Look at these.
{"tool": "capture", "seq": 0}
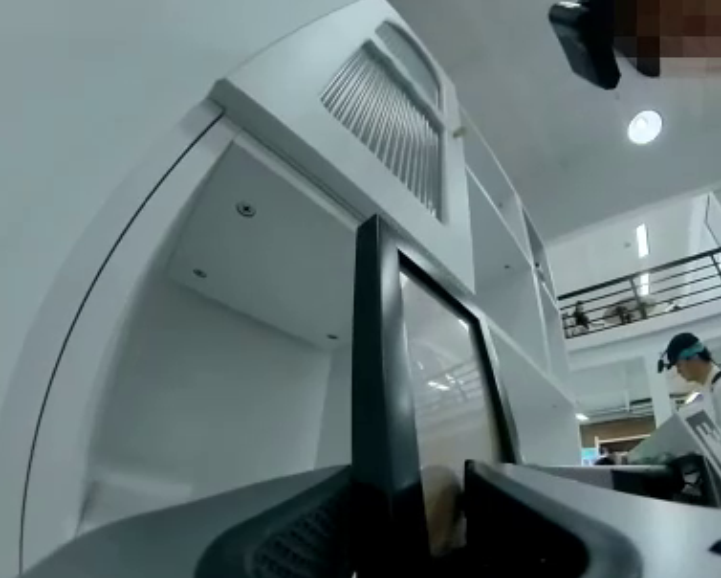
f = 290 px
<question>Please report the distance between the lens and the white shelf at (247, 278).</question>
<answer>roughly 0.3 meters</answer>
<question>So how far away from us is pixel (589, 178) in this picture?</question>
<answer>roughly 2.8 meters</answer>
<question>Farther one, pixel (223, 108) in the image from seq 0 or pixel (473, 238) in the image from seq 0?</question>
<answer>pixel (473, 238) in the image from seq 0</answer>
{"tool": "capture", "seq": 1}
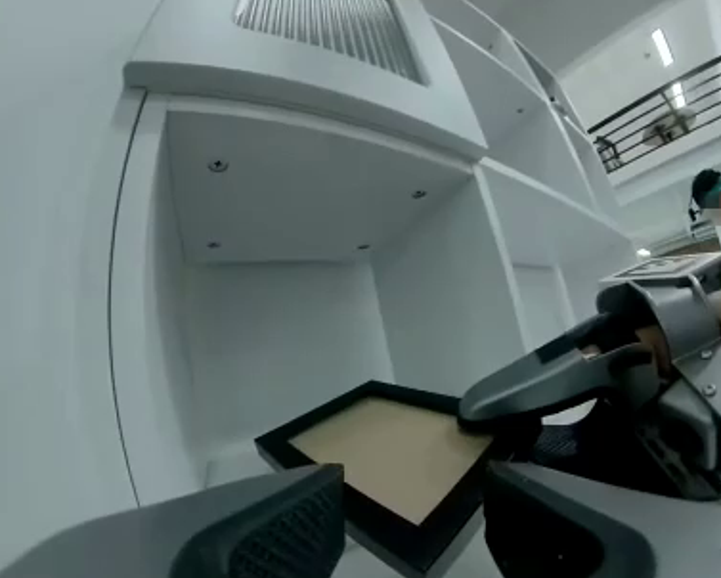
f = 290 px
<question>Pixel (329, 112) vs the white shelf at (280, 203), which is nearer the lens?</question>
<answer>pixel (329, 112)</answer>
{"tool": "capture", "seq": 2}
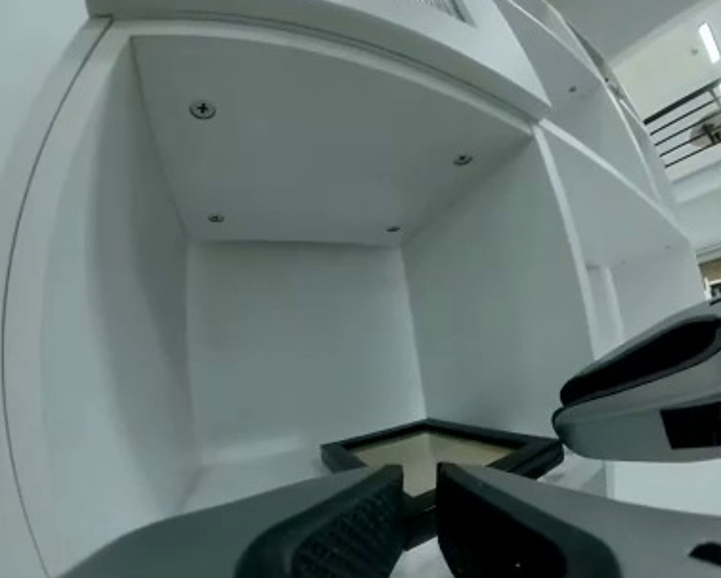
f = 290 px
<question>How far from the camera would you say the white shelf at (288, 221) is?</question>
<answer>roughly 0.3 meters</answer>
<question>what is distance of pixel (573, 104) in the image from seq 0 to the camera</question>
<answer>roughly 2.3 meters</answer>
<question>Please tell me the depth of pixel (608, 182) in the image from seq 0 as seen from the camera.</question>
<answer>roughly 2.8 meters</answer>
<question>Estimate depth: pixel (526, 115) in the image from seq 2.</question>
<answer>roughly 0.2 meters</answer>
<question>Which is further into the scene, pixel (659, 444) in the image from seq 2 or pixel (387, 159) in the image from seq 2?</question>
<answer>pixel (387, 159) in the image from seq 2</answer>
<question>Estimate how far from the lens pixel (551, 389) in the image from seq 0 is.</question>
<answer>roughly 0.6 meters</answer>
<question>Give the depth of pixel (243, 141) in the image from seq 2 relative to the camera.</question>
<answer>roughly 0.2 meters</answer>
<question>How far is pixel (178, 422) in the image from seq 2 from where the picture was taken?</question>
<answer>roughly 0.2 meters</answer>
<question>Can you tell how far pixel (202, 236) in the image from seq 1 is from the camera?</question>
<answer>roughly 0.3 meters</answer>
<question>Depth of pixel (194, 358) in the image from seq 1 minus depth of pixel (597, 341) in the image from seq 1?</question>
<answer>roughly 0.2 meters</answer>
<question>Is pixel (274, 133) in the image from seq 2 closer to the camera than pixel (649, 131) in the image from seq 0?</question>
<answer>yes</answer>
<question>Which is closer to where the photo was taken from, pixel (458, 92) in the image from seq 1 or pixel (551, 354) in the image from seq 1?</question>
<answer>pixel (551, 354) in the image from seq 1</answer>
